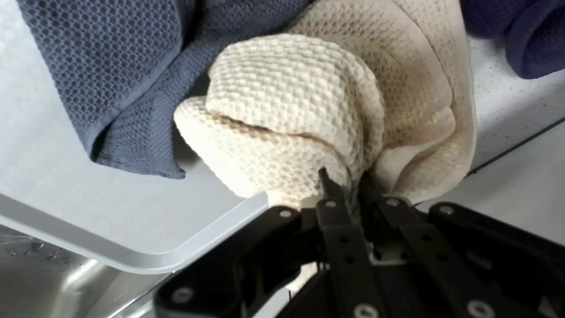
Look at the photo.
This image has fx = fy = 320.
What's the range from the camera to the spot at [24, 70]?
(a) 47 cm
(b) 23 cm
b
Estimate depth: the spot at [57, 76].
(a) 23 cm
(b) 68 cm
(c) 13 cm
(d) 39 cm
a
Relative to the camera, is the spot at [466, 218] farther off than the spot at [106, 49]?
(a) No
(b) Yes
a
